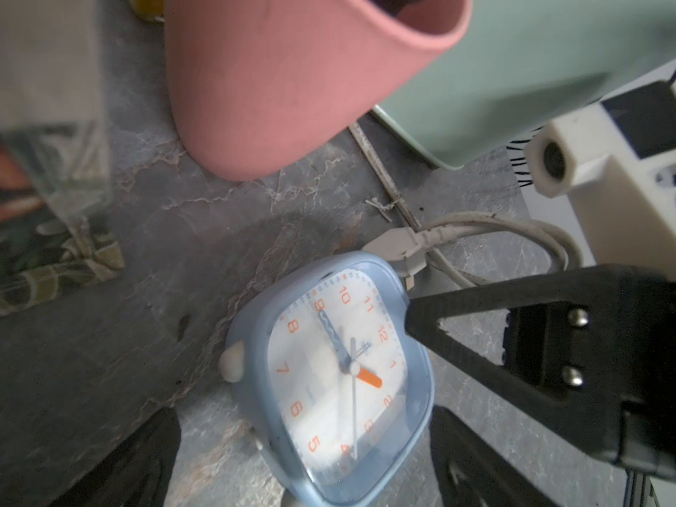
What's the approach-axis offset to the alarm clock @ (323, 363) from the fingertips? Still 3.0cm.
